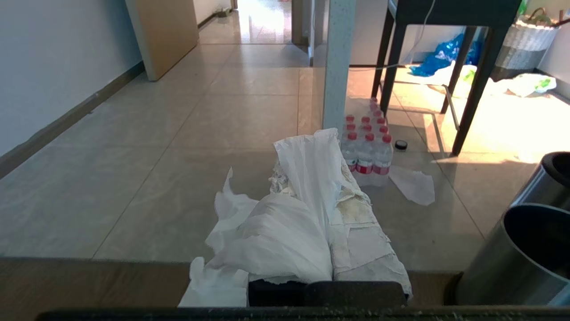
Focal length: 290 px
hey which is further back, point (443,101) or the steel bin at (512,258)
Point (443,101) is the more distant one.

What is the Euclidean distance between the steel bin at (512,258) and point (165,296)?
It comes to 0.83 metres.

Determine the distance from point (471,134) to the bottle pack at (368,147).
~0.78 metres

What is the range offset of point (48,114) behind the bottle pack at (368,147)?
Point (48,114) is 0.39 metres farther back.

